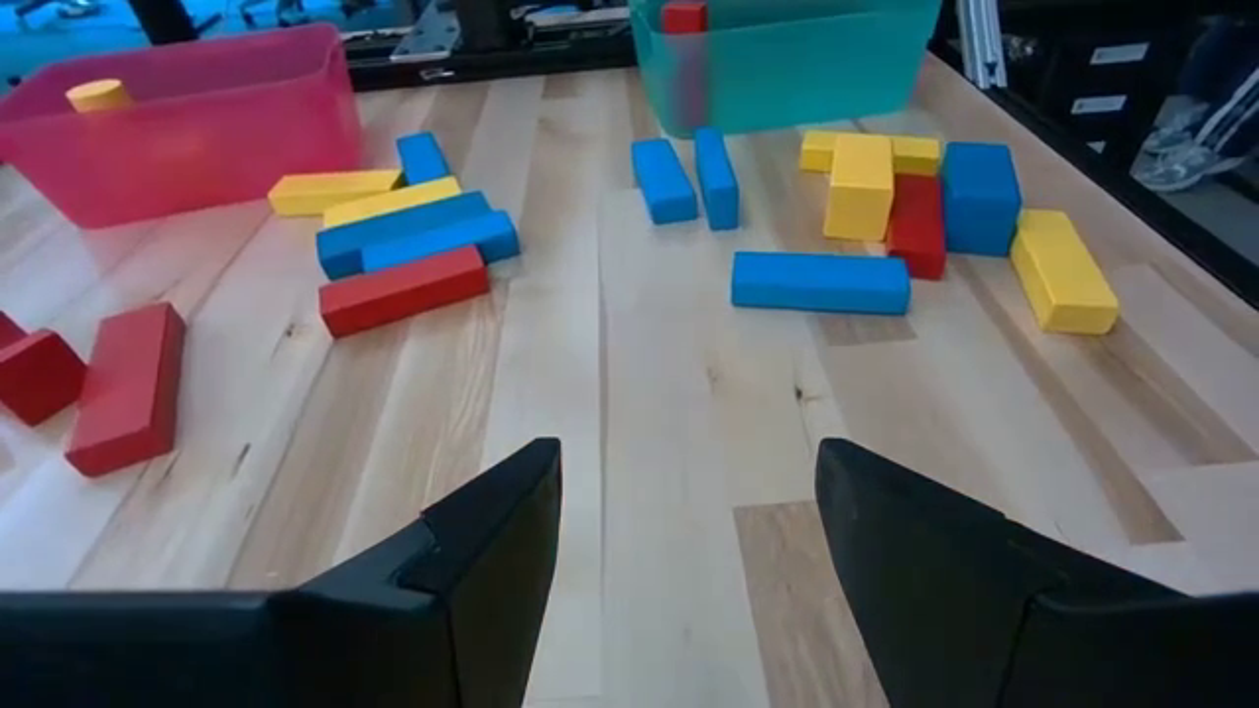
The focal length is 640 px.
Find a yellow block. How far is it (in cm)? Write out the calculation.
Location: (1069, 292)
Endpoints: (1025, 289), (1092, 259)
Size in pixels = sqrt((1092 - 1025)^2 + (289 - 259)^2) = 73 px
Actual size: about 2.9 cm
Depth = focal length * actual size / size in pixels = 640 * 2.9 / 73 = 25.4 cm
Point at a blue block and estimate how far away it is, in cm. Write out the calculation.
Location: (789, 282)
Endpoints: (732, 278), (909, 287)
Size in pixels = sqrt((909 - 732)^2 + (287 - 278)^2) = 177 px
Actual size: about 7.4 cm
Depth = focal length * actual size / size in pixels = 640 * 7.4 / 177 = 26.8 cm
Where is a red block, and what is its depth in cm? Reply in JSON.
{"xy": [124, 425], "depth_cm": 23.7}
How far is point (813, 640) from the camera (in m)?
0.176
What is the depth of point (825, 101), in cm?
41.5
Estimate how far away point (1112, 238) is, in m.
0.305
